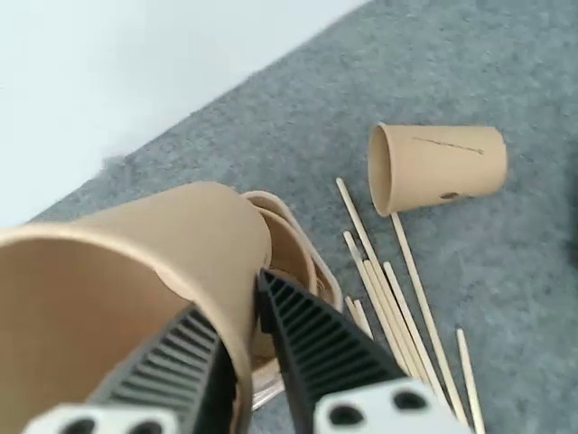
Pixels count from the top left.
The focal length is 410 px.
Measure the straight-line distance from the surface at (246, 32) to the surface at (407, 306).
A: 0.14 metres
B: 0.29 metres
B: 0.29 metres
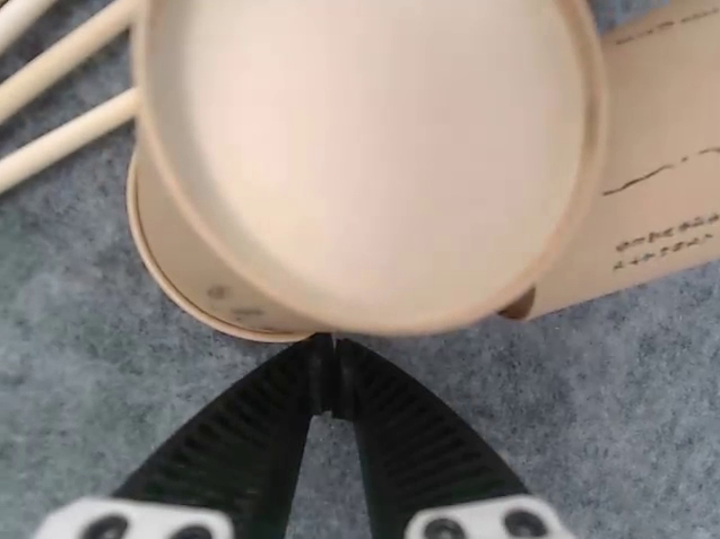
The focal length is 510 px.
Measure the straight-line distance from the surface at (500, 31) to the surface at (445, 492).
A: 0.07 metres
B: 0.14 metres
A: 0.07 metres
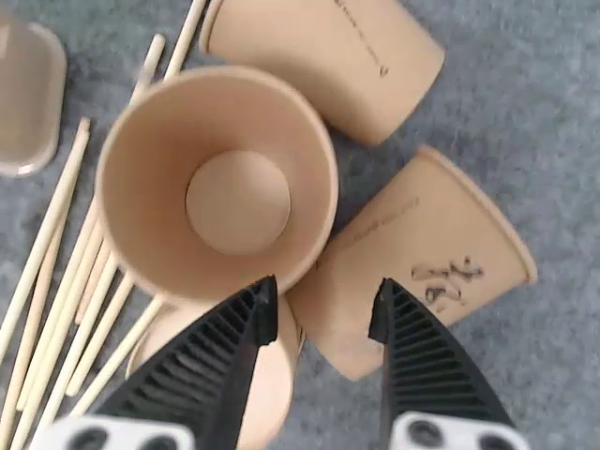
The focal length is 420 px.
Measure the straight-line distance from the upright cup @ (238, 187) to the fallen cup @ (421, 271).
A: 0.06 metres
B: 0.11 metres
B: 0.11 metres
